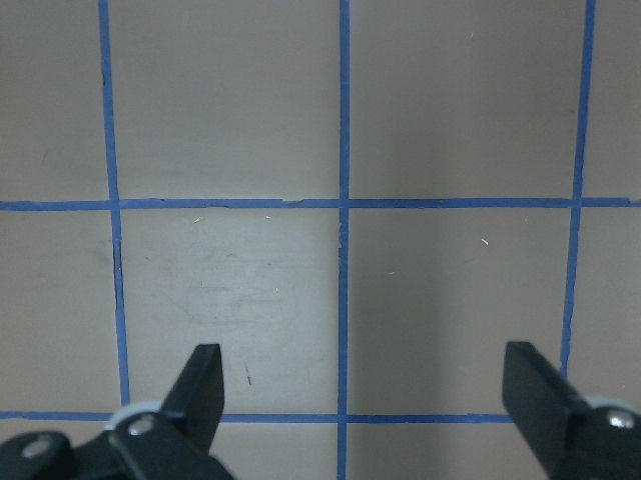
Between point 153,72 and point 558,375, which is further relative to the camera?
point 153,72

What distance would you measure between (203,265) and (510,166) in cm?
33.6

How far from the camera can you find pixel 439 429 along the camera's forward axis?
19.76 inches

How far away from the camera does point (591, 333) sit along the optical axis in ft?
1.612

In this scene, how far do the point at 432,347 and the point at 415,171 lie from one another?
18.7 cm

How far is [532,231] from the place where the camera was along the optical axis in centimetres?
48.4

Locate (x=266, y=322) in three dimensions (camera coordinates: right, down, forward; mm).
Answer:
(-60, 86, 496)

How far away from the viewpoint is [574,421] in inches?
4.03

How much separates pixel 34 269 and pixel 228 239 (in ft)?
0.691

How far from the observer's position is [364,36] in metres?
0.469

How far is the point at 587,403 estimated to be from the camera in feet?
0.344

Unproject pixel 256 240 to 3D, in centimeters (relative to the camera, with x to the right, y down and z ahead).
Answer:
(-7.0, -0.1, 48.9)

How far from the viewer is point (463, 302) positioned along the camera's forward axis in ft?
1.611

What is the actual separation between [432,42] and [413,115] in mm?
75

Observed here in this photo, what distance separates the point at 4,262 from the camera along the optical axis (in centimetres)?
49.3

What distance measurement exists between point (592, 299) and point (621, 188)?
0.119 meters

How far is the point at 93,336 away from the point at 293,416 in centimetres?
23.2

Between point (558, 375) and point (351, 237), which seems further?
point (351, 237)

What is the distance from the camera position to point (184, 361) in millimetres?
498

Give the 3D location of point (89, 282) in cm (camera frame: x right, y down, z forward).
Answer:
(-24.9, 4.3, 49.4)
